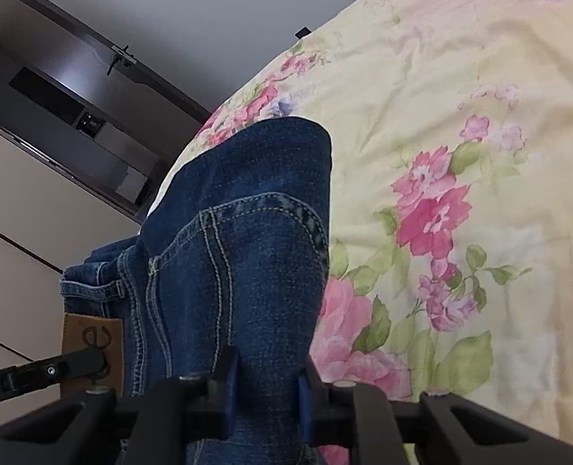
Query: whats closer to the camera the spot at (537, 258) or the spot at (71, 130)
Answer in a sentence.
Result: The spot at (537, 258) is the nearer one.
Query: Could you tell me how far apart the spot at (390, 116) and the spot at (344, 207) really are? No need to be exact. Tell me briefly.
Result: About 13 centimeters apart.
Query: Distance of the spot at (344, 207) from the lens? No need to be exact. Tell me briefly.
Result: Roughly 46 centimeters.
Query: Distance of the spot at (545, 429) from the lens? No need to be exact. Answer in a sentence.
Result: The spot at (545, 429) sits about 19 centimeters away.
